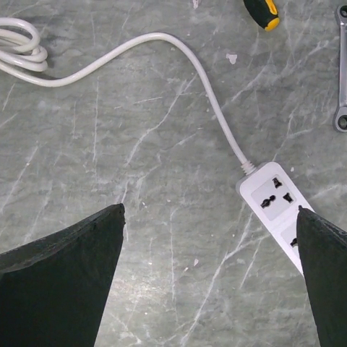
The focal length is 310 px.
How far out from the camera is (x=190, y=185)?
33.5 centimetres

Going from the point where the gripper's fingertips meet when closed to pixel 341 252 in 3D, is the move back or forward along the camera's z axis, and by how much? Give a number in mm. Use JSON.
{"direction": "back", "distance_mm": 64}

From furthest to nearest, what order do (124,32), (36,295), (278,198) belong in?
(124,32) > (278,198) > (36,295)

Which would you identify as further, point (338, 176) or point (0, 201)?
point (0, 201)

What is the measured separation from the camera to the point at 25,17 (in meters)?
0.351

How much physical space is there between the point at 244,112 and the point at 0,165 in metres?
0.262

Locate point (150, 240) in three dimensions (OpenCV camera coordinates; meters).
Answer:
(-0.024, 0.072, 0.340)

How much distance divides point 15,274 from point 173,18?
321mm

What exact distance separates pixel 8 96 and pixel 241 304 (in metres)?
0.331

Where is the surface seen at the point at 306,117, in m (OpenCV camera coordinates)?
(0.144, -0.061, 0.322)

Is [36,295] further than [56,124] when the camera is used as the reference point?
No

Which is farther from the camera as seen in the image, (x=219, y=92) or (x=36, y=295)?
(x=219, y=92)

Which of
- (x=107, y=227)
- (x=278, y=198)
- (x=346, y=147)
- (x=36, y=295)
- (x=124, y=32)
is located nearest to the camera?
(x=36, y=295)

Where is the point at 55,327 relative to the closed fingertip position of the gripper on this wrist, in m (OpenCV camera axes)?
(-0.051, 0.025, -0.054)

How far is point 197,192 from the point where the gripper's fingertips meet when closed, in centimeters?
18.6

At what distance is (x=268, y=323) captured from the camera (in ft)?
1.075

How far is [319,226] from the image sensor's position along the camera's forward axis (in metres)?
0.107

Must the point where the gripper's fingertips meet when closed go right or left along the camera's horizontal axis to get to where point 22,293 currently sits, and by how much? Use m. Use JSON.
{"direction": "left", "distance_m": 0.053}

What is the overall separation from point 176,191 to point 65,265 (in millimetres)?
240

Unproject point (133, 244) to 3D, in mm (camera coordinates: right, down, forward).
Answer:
(-41, 75, 342)

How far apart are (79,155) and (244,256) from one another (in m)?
0.205

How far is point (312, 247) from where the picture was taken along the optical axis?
0.370ft

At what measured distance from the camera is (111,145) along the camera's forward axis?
13.50 inches

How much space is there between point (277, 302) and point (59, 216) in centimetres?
25.2

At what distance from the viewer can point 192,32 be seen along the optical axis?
33.3cm

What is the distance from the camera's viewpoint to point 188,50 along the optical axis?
321 millimetres

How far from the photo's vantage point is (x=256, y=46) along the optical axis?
1.071 ft
